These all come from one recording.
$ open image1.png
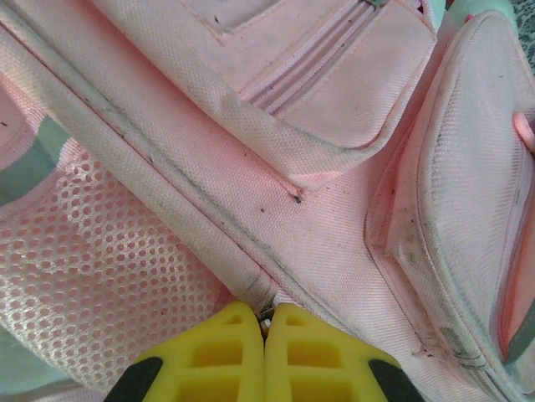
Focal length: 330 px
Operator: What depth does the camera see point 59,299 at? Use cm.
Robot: Roughly 8.4 cm
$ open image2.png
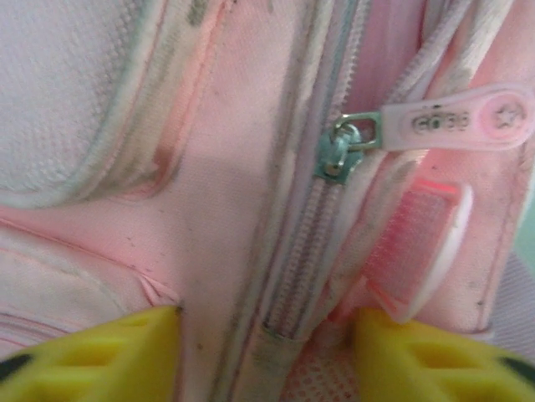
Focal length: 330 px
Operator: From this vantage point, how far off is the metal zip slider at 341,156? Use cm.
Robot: Roughly 7.3 cm
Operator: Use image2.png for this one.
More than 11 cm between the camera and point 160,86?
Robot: No
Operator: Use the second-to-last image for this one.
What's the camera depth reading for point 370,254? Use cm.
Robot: Roughly 12.5 cm
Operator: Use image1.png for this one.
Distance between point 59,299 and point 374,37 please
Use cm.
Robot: Roughly 14.3 cm
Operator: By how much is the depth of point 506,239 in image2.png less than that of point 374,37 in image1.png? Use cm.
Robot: 5.3 cm
